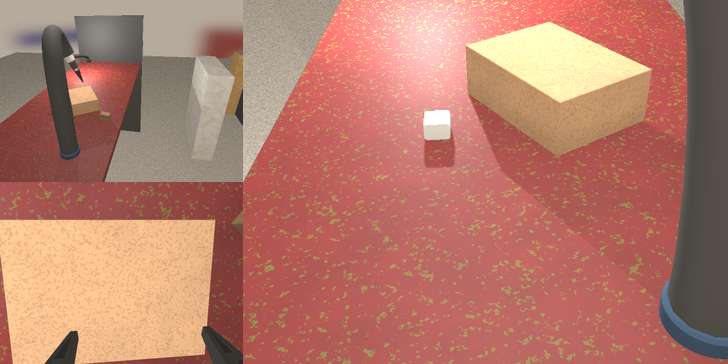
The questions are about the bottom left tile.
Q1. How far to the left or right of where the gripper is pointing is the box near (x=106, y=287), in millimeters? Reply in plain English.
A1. To be in line with the box near (x=106, y=287), the fingertips should slide 23 millimeters left.

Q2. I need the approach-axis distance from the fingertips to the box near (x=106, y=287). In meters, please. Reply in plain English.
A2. Counting only the direction the gripper points, the box near (x=106, y=287) is ahead of the jaw tips by 0.090 meters.

